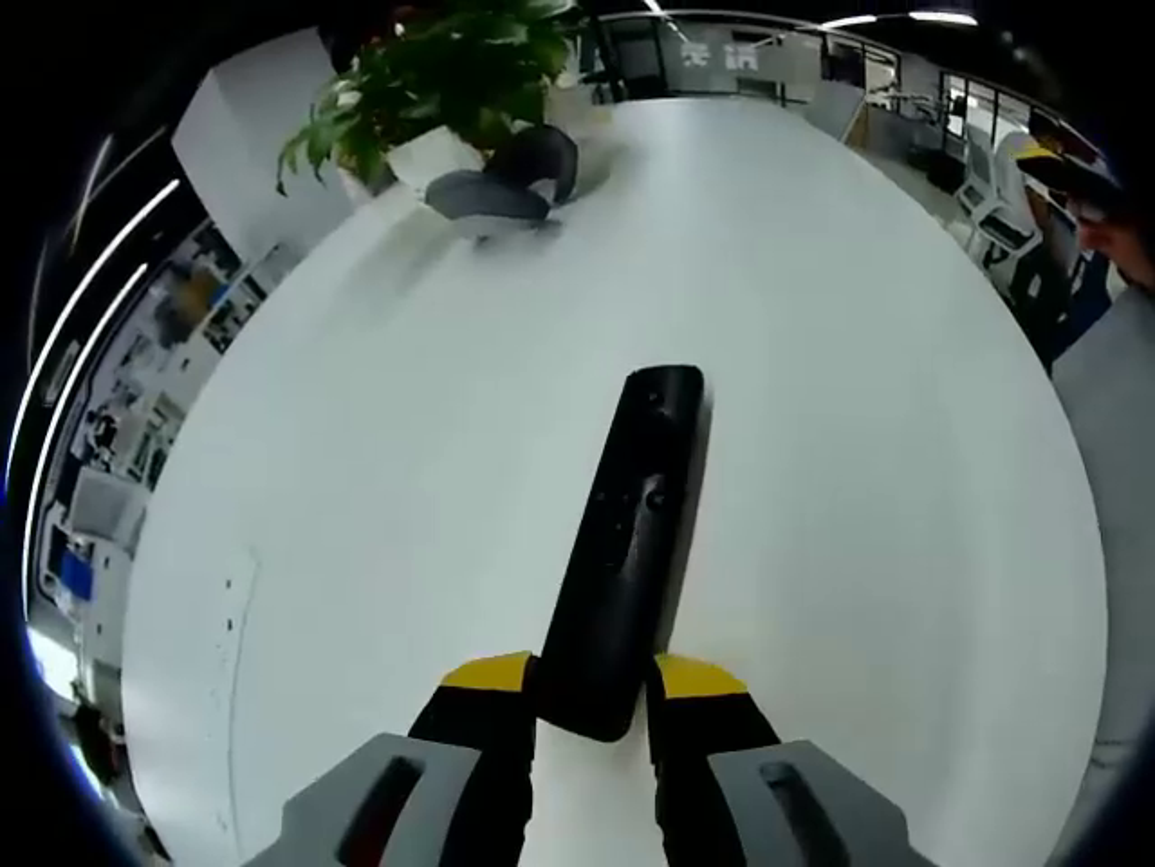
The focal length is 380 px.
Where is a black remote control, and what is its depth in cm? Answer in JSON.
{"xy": [603, 627], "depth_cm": 10.9}
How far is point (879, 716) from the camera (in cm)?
8.6
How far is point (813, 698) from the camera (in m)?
0.098
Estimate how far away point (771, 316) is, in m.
0.185
